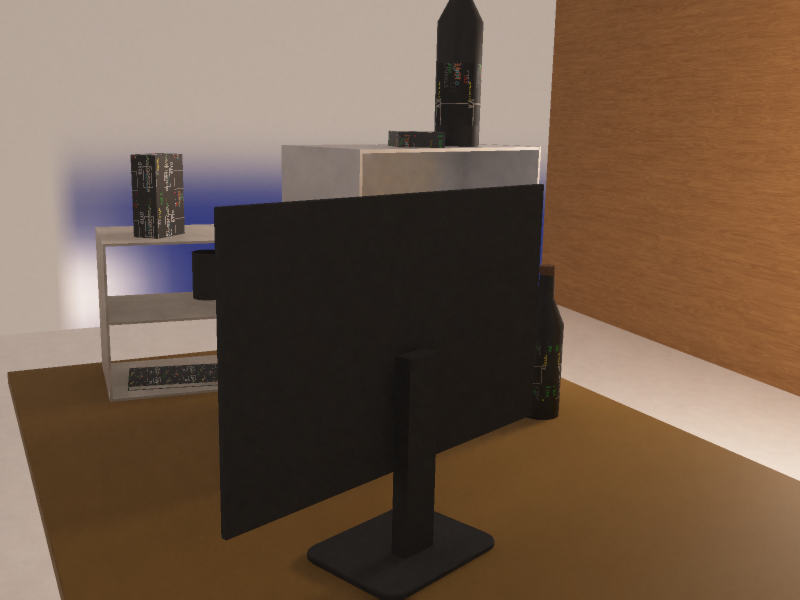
- Can you measure the bottle near (547, 349) to the book near (172, 376) in feet? Answer in a sentence.
- The real-world distance between the bottle near (547, 349) and the book near (172, 376) is approximately 2.7 feet.
- For the surface at (409, 287) and the book near (172, 376), which is farther from the camera? Answer in a sentence.
- From the camera's viewpoint, the farther of the surface at (409, 287) and the book near (172, 376) is the book near (172, 376).
- From the box near (416, 139), how far is the mug near (203, 274) in feet? Answer in a sentence.
- The direct distance between the box near (416, 139) and the mug near (203, 274) works out to 2.1 feet.
- Which of the two, the mug near (203, 274) or the bottle near (547, 349), is further from the camera? Answer in a sentence.
- Between the mug near (203, 274) and the bottle near (547, 349), the one lying at greater depth is the mug.
- Tell me if the box near (416, 139) is beyond 2 feet from the camera.
- Yep.
- How far from the camera would you say the surface at (600, 531) is in feet? Answer in a sentence.
- Measured from the camera, the surface at (600, 531) is 4.1 feet away.
- I want to know how far the surface at (72, 546) is from the camera. I need it in feet. Answer in a sentence.
- In camera coordinates, the surface at (72, 546) has a depth of 3.8 feet.
